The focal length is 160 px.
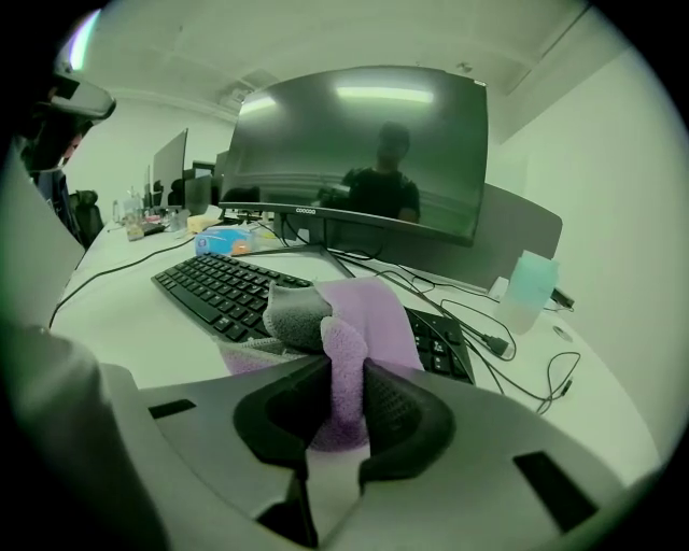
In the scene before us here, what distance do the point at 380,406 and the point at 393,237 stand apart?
37.5 cm

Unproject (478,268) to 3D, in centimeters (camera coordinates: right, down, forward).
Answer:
(31.6, -2.5, 34.0)

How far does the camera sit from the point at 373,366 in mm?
87

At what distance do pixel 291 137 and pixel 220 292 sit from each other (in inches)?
13.61

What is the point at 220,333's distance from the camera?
126 millimetres

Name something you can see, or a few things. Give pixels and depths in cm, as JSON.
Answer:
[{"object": "cloth", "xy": [361, 322], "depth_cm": 10.8}, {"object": "keyboard", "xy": [210, 287], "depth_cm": 17.4}]

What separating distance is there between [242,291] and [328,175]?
0.826 feet

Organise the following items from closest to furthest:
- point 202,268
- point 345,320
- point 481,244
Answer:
1. point 345,320
2. point 202,268
3. point 481,244

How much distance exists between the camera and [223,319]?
0.14 m

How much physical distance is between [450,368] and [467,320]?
0.16m

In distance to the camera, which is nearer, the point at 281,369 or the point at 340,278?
the point at 281,369

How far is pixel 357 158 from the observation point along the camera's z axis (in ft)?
0.85

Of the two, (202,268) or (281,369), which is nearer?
(281,369)

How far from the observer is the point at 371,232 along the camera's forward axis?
1.338ft

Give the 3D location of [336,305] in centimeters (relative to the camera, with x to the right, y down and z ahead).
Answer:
(-0.9, 1.8, 11.0)

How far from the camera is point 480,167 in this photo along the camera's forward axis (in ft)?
0.67

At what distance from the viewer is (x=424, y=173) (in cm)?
23.6

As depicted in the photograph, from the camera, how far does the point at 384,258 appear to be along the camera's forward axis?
41.7 cm
